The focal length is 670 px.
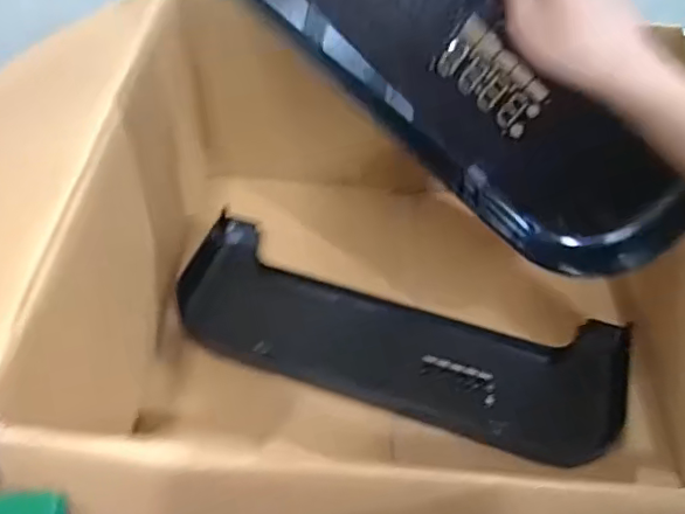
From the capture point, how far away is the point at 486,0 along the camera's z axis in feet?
1.519

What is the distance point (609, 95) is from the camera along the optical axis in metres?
0.393

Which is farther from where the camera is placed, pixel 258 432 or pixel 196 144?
pixel 196 144

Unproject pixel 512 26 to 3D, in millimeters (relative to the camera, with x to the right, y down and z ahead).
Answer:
(107, -146, 421)

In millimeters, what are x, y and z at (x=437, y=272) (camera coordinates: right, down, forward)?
(126, 21, 885)

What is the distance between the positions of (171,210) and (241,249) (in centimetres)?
10.9

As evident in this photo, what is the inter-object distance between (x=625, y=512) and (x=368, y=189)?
570 millimetres

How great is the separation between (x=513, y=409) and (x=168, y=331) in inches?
14.86

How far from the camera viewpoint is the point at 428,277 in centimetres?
88.9

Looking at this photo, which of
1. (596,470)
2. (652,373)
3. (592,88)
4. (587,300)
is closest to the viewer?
(592,88)

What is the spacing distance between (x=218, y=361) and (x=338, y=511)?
0.346 meters

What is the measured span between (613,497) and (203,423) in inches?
16.87

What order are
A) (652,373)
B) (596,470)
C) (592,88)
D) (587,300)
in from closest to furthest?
1. (592,88)
2. (596,470)
3. (652,373)
4. (587,300)

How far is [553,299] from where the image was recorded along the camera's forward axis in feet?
2.833

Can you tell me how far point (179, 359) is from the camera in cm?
71.4

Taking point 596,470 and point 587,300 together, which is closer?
point 596,470

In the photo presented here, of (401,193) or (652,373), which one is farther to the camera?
(401,193)

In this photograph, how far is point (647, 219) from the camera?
52.3cm

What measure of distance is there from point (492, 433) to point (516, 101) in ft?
1.198

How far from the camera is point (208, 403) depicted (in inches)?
27.27

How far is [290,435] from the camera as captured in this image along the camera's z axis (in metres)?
0.681

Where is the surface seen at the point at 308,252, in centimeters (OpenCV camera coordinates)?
(-4.1, -0.5, 80.2)

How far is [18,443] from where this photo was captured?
367 millimetres
